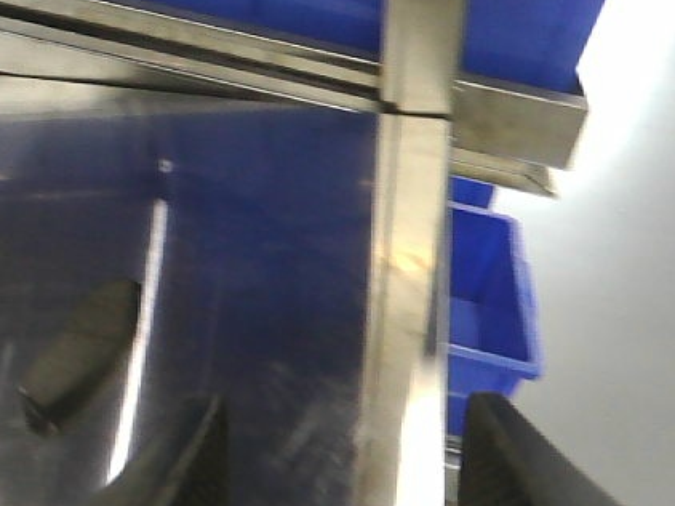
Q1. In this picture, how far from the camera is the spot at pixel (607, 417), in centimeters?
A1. 145.6 centimeters.

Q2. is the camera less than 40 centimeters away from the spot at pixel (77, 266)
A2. Nope.

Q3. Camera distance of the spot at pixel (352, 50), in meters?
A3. 0.739 meters.

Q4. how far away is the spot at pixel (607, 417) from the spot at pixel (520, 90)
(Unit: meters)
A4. 0.907 meters.

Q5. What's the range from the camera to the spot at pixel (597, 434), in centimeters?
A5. 142.7 centimeters.

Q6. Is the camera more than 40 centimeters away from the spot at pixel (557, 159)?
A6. Yep.

